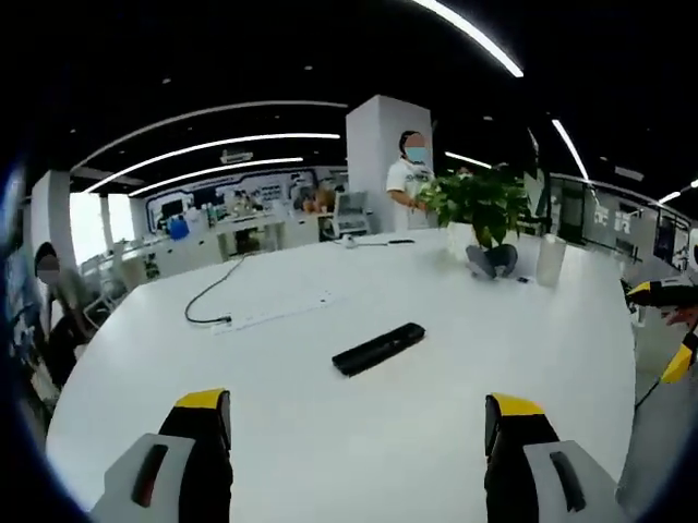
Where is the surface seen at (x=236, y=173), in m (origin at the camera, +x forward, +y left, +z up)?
(3.865, 2.574, 2.196)

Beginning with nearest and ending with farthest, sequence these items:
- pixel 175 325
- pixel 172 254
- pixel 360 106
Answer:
pixel 175 325 < pixel 172 254 < pixel 360 106

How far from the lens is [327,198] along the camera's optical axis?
2745 millimetres

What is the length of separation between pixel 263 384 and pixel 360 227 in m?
2.632

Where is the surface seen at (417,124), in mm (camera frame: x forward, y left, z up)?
(2729, -813, 2269)

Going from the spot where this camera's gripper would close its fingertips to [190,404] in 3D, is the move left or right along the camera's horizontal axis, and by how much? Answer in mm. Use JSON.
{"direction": "left", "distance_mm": 75}

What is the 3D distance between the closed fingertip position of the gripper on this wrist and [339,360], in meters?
0.181

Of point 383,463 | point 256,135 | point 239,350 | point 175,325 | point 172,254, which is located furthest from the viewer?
point 256,135

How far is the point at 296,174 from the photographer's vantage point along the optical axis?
4.305 meters

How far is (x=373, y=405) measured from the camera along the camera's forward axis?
0.233 m

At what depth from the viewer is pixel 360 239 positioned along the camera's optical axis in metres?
1.085

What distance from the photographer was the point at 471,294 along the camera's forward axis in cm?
48.3

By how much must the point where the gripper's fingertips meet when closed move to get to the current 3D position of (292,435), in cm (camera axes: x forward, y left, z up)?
(6.8, 6.8, -11.0)

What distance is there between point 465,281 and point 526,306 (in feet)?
0.593

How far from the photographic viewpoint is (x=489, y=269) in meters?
0.535

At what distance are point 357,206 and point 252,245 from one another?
152.2cm

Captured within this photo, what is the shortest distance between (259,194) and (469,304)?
175.17 inches

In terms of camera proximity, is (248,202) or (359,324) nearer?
(359,324)

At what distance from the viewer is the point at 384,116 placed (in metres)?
2.494

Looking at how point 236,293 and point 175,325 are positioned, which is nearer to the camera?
point 175,325

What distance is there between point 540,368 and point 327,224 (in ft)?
8.768

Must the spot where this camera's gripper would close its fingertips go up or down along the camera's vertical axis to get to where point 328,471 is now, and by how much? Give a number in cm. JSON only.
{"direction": "down", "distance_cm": 12.3}

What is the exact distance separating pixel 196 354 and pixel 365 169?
318.1 cm

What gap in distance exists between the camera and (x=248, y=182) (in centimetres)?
389.3

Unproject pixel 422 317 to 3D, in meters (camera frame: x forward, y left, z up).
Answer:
(0.406, -0.112, -0.068)

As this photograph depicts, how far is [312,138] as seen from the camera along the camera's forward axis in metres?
4.260

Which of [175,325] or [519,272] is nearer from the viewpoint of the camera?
[175,325]
